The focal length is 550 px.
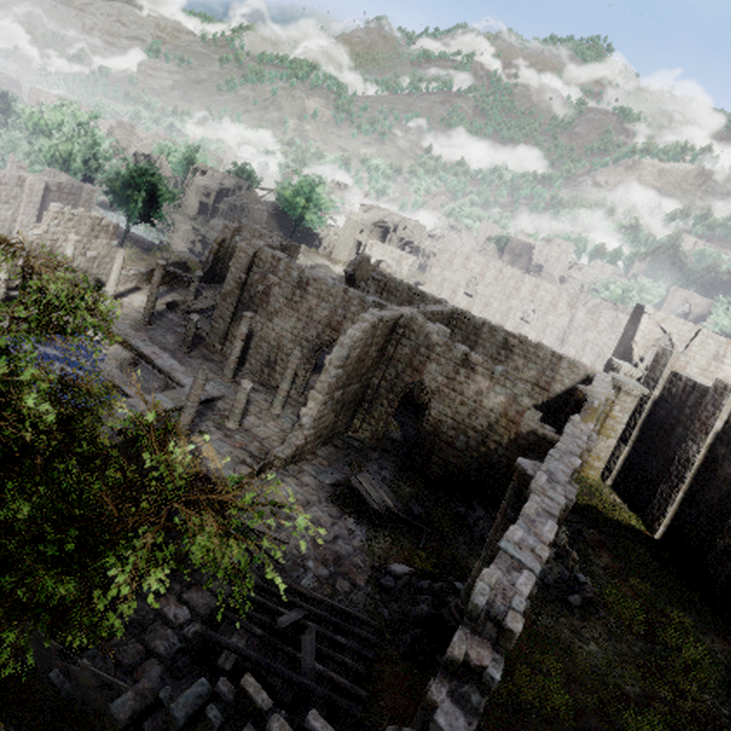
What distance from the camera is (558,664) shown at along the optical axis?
1919cm

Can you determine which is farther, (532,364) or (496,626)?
(532,364)

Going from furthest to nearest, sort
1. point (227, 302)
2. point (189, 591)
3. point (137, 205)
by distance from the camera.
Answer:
point (137, 205)
point (227, 302)
point (189, 591)

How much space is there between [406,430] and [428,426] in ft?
15.9

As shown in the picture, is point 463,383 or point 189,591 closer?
point 189,591

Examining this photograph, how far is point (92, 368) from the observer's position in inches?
1014

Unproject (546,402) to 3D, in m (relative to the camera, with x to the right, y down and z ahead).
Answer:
(10.80, 2.00, 34.98)

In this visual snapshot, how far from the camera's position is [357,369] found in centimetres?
2637

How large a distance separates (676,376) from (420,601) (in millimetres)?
21636

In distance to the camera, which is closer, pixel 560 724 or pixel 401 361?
pixel 560 724

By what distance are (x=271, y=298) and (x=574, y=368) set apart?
59.8 feet

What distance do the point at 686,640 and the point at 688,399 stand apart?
13.0 m

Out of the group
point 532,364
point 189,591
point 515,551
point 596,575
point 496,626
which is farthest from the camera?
point 532,364

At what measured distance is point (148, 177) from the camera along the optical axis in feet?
160

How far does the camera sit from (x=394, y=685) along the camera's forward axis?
53.8 ft

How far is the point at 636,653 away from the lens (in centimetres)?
2123

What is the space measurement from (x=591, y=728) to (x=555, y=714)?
102 centimetres

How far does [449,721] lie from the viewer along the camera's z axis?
27.5 ft

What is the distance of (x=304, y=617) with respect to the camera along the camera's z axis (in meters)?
16.8

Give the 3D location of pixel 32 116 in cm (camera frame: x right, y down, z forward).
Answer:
(-3747, -2787, 5647)

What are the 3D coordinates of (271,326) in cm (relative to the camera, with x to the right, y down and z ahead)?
(-548, -235, 3153)

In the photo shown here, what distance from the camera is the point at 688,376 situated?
32.0 m

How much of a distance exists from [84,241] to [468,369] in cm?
2429
